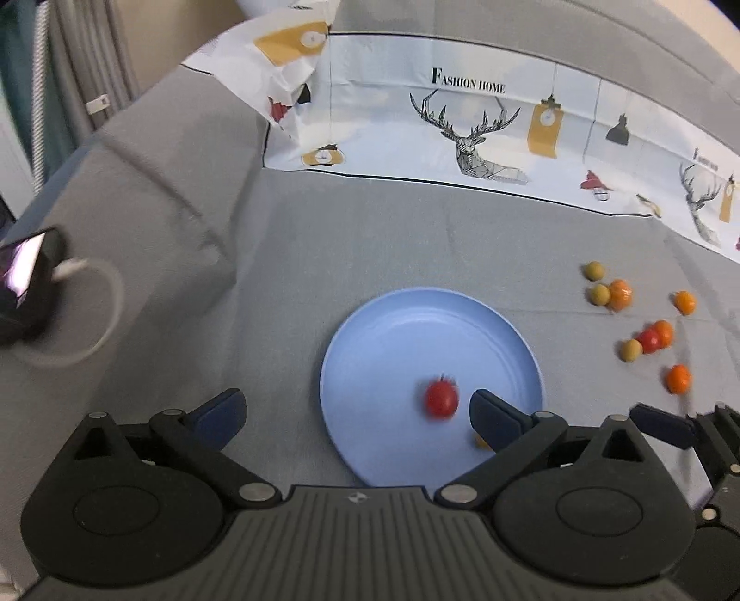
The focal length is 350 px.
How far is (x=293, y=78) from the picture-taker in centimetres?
41.7

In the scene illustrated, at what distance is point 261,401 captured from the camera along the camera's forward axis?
0.279 meters

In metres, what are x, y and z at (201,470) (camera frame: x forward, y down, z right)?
(0.065, 0.036, -0.036)

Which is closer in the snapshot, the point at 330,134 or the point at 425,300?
the point at 425,300

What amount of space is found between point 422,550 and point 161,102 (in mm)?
352

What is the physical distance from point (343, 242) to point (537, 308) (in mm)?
233

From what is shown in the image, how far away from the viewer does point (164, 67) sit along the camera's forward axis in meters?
0.583

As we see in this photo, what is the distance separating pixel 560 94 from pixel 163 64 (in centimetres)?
87.1

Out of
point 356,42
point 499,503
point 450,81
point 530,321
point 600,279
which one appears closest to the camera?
point 499,503

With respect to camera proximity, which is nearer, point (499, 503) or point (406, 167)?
point (499, 503)

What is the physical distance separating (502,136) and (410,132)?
169 millimetres

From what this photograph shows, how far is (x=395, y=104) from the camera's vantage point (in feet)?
1.616

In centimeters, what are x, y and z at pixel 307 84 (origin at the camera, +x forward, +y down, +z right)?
(46.5, -36.2, -8.5)

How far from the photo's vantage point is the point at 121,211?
0.193 meters

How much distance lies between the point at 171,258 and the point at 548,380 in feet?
1.153

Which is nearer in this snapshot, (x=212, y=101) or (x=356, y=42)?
(x=212, y=101)

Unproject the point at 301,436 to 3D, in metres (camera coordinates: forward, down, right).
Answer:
(0.263, 0.103, -0.048)

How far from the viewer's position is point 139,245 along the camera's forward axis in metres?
0.198

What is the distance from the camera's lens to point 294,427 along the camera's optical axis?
0.268m

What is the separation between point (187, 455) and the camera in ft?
0.229

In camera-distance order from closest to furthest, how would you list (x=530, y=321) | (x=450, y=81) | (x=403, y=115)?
(x=530, y=321) → (x=450, y=81) → (x=403, y=115)

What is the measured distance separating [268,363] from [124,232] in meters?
0.169

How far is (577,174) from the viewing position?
498 millimetres
